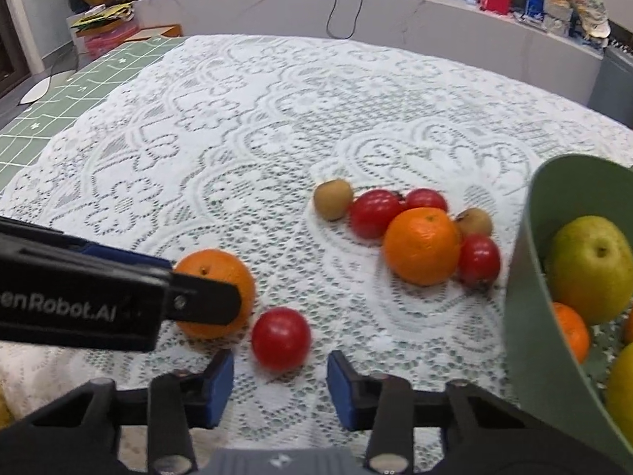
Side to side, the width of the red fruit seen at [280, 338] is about 30 mm.
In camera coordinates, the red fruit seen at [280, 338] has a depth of 171 mm.
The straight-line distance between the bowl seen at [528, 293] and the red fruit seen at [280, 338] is 112 mm.
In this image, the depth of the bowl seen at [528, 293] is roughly 121 mm.
